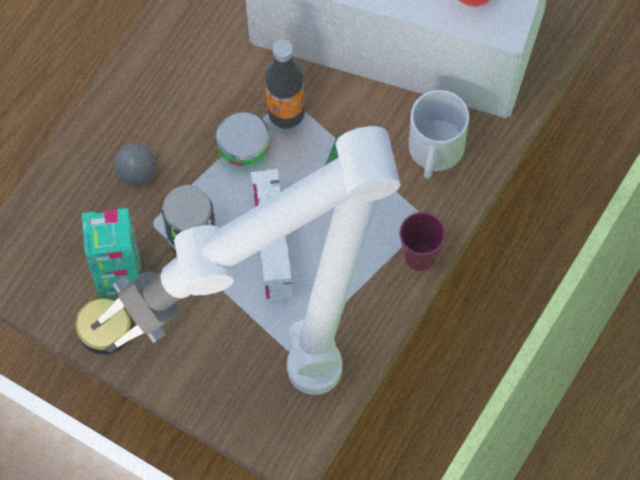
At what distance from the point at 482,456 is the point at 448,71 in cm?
68.4

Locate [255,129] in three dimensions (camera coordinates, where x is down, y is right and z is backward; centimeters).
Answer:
(-17.7, -10.3, -331.5)

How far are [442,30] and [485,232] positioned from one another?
2.773 feet

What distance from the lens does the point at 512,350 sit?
3.846 m

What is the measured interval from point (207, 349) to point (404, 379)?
0.699 metres

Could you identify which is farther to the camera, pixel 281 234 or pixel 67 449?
pixel 67 449

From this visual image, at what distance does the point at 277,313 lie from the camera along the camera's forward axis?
10.625 ft

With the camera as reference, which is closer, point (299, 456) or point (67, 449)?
point (67, 449)

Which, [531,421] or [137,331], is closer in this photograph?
[137,331]

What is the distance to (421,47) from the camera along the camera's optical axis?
3.222 metres

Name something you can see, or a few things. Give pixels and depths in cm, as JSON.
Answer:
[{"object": "can", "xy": [104, 332], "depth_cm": 319.3}]

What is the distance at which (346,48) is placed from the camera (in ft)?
10.860

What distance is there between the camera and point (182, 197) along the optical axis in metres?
3.168

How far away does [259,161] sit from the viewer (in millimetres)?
3328

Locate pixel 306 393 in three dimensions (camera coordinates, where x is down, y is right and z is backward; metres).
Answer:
(0.237, -0.021, -3.187)

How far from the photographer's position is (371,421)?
3.798 m

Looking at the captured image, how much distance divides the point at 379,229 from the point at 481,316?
63.9 centimetres

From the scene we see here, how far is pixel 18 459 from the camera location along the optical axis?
3230mm
